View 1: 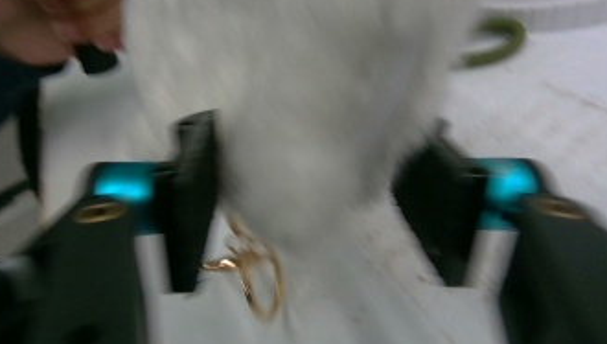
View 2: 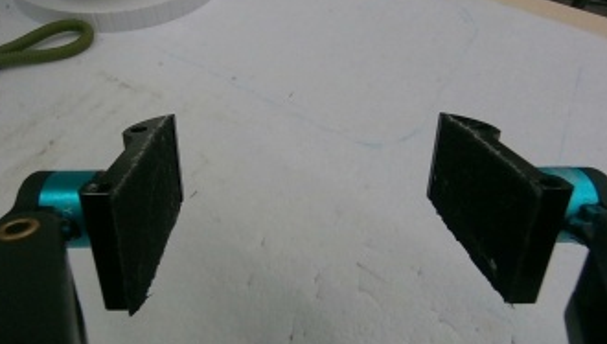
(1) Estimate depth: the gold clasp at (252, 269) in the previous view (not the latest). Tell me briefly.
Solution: Roughly 17.5cm.
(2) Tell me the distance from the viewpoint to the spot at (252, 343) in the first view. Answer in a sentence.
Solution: The spot at (252, 343) in the first view sits about 15.4cm away.
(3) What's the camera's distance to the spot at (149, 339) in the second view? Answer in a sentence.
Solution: It's about 15.0cm away.
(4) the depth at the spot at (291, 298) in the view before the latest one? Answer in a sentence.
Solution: Its depth is about 16.1cm.
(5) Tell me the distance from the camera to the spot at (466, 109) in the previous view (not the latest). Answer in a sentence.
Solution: It's about 20.3cm away.
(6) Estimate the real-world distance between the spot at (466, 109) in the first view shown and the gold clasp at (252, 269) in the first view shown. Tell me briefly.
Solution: roughly 12.9cm
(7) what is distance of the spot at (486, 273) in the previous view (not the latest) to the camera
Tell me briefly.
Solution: 14.7cm.
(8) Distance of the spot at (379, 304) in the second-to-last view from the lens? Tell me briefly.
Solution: Roughly 15.1cm from the viewpoint.
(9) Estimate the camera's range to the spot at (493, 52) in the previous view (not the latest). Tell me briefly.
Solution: Somewhere near 21.6cm.
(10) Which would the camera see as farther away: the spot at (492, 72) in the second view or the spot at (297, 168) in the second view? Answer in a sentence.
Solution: That's the spot at (492, 72) in the second view.
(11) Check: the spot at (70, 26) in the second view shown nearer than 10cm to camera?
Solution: no
